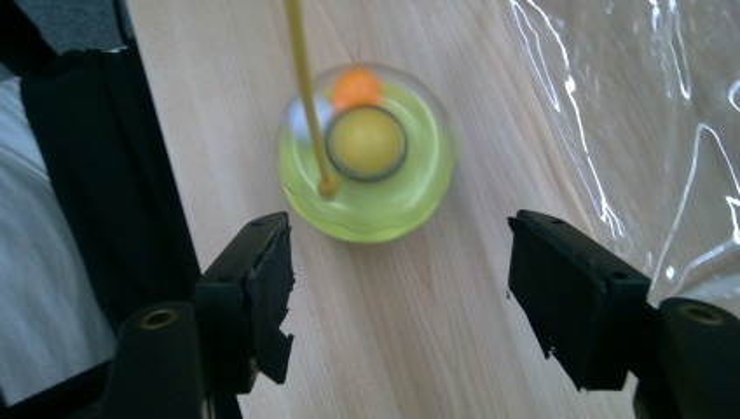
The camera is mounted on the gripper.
I'd like the distance from the camera to the spot at pixel (248, 178). Measure in centimeters. No need to be exact.

The camera is 22 centimetres from the spot at pixel (248, 178).

What distance is the spot at pixel (37, 121) from the camera at? Measure in centimeters. No need to be exact.

Maybe 27 centimetres.

What's the camera's distance to the spot at pixel (224, 67)? Measure in centimeters. No need to be exact.

About 23 centimetres.

How long would a straight line from the spot at pixel (395, 224) to the spot at pixel (37, 121) be? Measure in centimeters. No need to be exact.

Approximately 28 centimetres.

How far would I have to move to get from the spot at pixel (58, 79) to the spot at pixel (248, 178) in a straight line? Measure in centimeters. No need to be exact.

Just about 20 centimetres.

Assess if the spot at pixel (643, 264) is at a larger distance from the camera than the spot at pixel (395, 224). (Y/N)

Y

what is distance between the spot at pixel (224, 67) and the spot at pixel (700, 154)
Measure in centimeters. No need to be exact.

Around 31 centimetres.

At what distance from the camera does the spot at pixel (58, 79) appear? Measure in centimeters. No need to be exact.

Maybe 30 centimetres.

